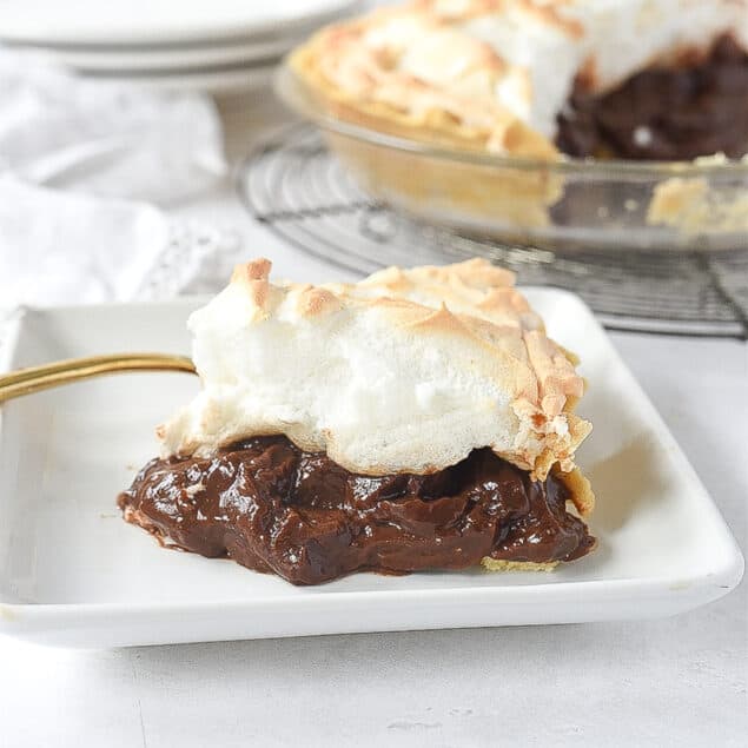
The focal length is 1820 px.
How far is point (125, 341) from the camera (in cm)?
53.7
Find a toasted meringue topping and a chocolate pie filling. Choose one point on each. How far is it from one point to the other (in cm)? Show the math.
Toasted meringue topping: pixel (382, 372), depth ≈ 44.4 cm
Chocolate pie filling: pixel (351, 514), depth ≈ 44.2 cm
Difference in the image plane ≈ 3.5 cm
Depth difference = 44.4 - 44.2 = 0.2 cm
Straight-line distance = sqrt(difference in the image plane^2 + depth difference^2) = sqrt(3.5^2 + 0.2^2) = 3.5 cm
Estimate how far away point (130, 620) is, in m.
0.398
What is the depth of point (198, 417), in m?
0.456
